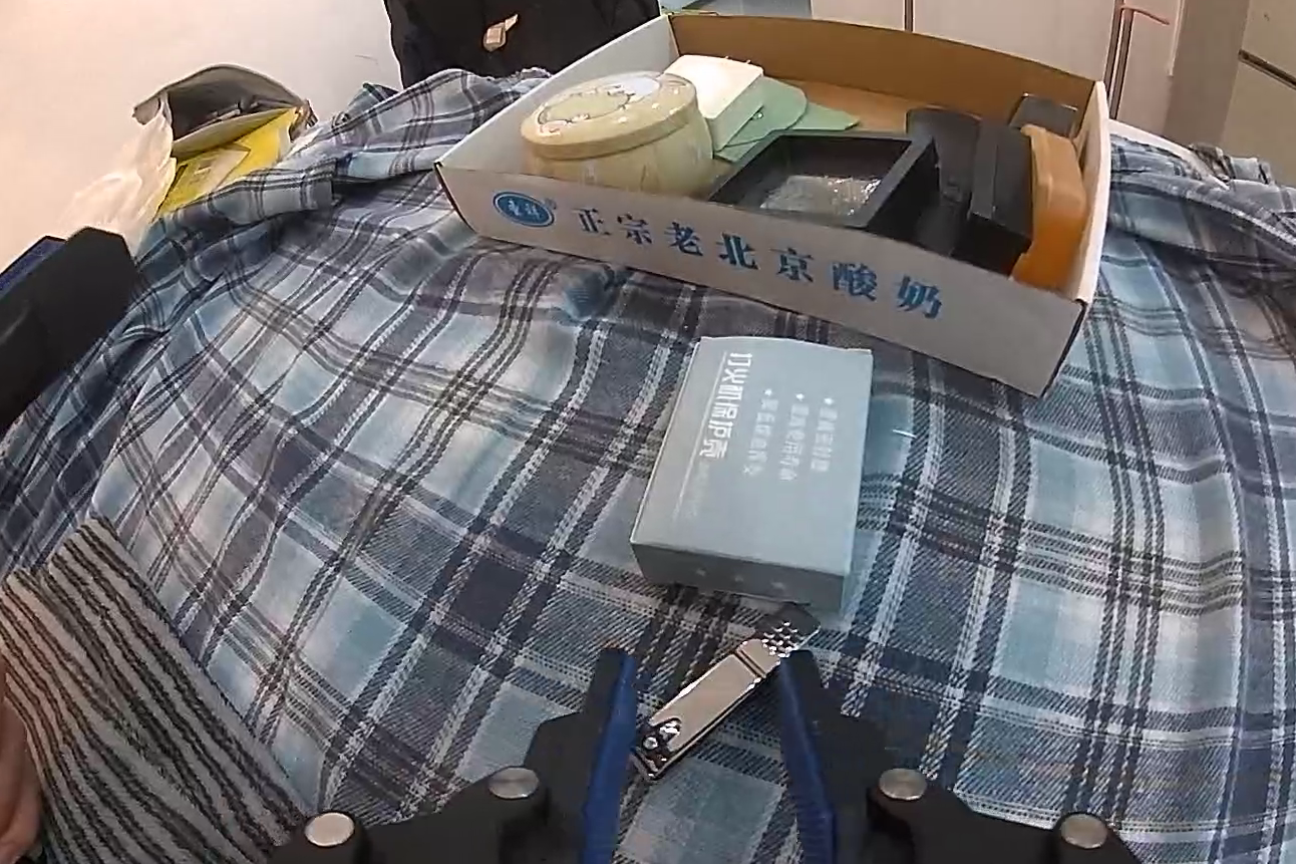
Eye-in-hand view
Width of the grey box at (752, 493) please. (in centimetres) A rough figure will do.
5 centimetres.
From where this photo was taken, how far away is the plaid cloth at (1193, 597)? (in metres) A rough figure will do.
0.12 metres.
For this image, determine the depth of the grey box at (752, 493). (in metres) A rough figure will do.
0.13 metres.
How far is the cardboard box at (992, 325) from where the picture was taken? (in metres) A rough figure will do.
0.15 metres.
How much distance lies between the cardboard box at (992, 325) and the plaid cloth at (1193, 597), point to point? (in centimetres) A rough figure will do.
9 centimetres.
